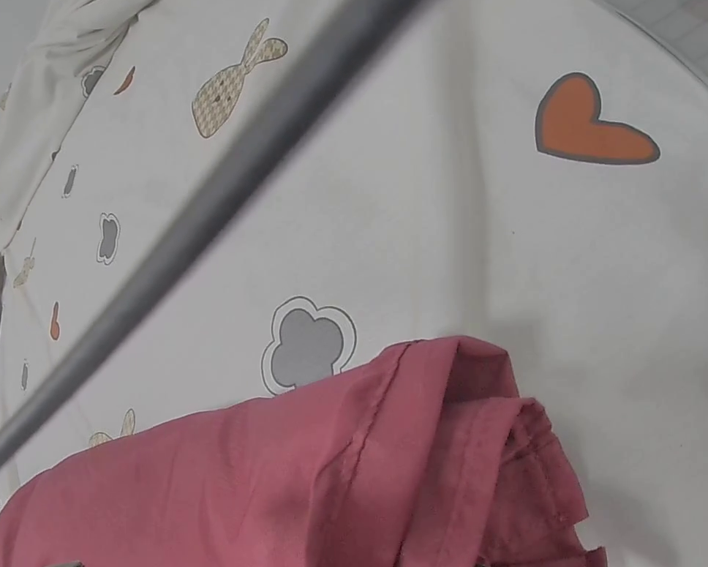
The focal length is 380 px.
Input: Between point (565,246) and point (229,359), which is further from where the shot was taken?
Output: point (229,359)
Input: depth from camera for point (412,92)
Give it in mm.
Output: 152
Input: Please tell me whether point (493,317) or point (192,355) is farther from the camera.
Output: point (192,355)
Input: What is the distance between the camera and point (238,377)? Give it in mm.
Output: 167
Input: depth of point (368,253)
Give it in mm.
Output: 148
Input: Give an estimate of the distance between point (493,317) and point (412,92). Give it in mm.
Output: 93
